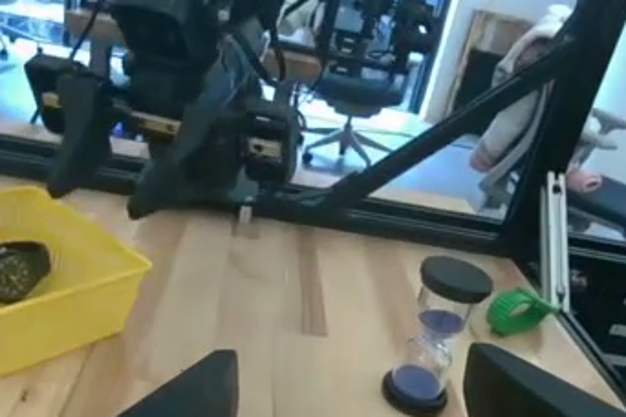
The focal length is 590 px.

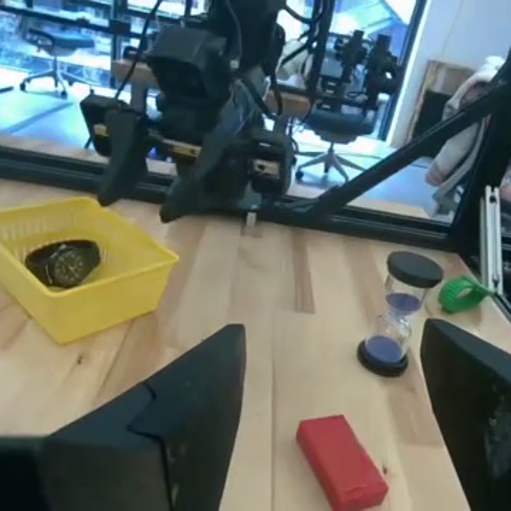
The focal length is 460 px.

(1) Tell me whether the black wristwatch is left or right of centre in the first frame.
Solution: Left
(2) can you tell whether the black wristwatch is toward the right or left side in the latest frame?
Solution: Left
